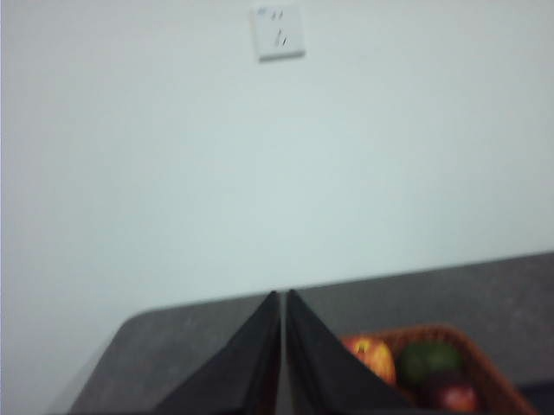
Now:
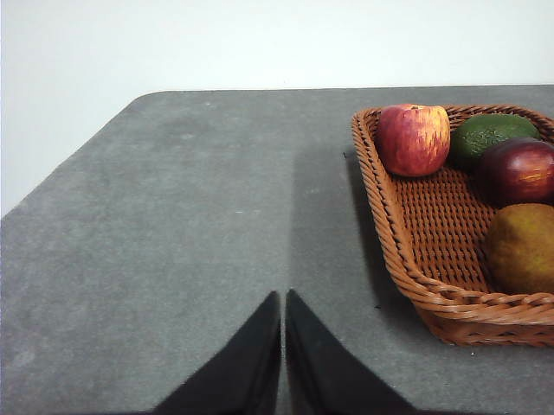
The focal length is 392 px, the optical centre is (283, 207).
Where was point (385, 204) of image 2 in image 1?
out of view
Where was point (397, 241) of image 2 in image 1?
out of view
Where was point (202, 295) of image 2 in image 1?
out of view
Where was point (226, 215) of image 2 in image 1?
out of view
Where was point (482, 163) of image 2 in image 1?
[423, 396]
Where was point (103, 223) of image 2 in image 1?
out of view
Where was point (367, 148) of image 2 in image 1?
hidden
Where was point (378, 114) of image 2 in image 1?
hidden
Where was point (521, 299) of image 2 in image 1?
out of view
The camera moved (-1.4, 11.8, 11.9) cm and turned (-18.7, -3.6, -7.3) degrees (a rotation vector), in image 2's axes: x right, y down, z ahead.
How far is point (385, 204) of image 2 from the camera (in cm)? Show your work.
Same point in image 1: out of view, so can't triangulate
Estimated depth ≈ 27.3 cm
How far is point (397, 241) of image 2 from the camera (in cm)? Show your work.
Same point in image 1: out of view, so can't triangulate
Estimated depth ≈ 23.8 cm
